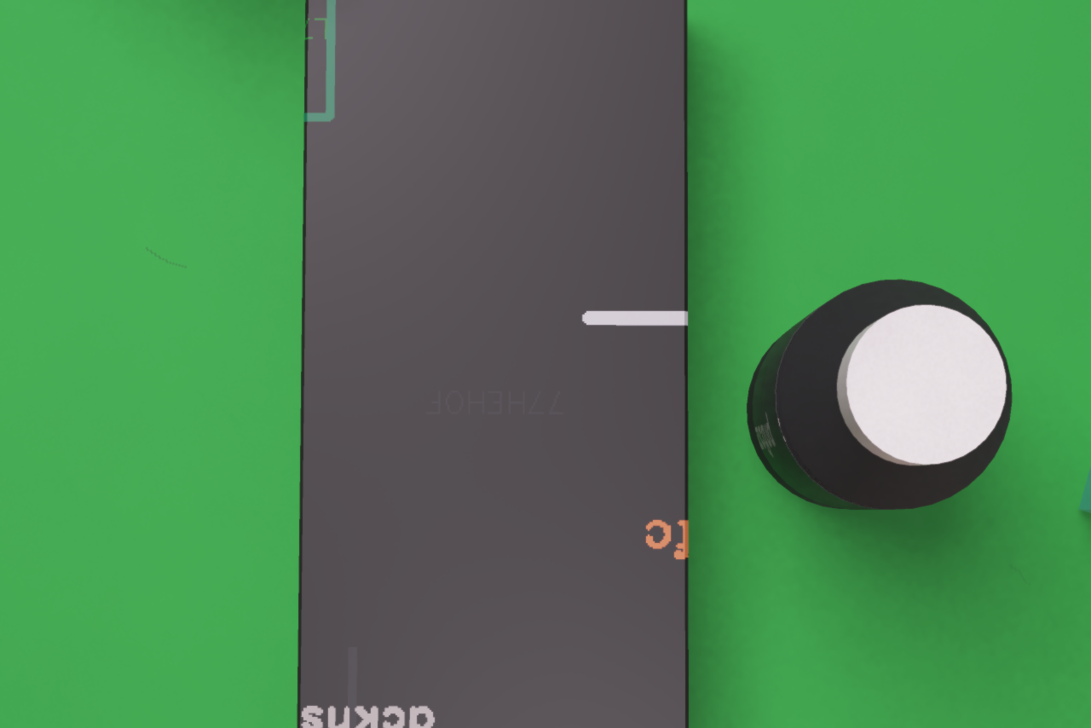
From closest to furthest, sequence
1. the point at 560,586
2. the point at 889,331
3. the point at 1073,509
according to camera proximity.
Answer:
the point at 889,331 < the point at 560,586 < the point at 1073,509

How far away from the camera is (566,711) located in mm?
446

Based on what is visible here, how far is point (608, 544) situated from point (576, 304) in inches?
2.11

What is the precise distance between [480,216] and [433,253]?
13 millimetres

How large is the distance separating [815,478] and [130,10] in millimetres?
206

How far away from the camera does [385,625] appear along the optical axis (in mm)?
447

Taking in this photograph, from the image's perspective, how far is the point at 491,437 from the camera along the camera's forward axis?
450 mm

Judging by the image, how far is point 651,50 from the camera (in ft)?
1.496

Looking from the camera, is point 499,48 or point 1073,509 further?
point 1073,509

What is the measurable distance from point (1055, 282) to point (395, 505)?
0.169 metres

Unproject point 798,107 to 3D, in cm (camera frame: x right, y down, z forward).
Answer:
(6.1, -6.2, 49.2)

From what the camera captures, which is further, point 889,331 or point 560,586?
point 560,586

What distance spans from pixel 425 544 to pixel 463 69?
0.350ft

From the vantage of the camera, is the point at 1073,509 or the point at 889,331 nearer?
the point at 889,331

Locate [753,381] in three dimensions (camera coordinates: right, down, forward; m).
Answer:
(0.049, 0.004, 0.482)

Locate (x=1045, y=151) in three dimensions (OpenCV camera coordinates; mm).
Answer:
(121, -52, 492)

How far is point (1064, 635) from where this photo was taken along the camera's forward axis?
483mm

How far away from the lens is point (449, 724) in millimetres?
446

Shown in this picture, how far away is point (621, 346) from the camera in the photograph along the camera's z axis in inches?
17.77

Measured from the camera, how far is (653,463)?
1.475 ft

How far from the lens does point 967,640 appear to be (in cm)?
48.3

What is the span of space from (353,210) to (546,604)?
0.321 ft

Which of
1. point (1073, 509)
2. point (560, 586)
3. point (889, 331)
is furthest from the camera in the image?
point (1073, 509)
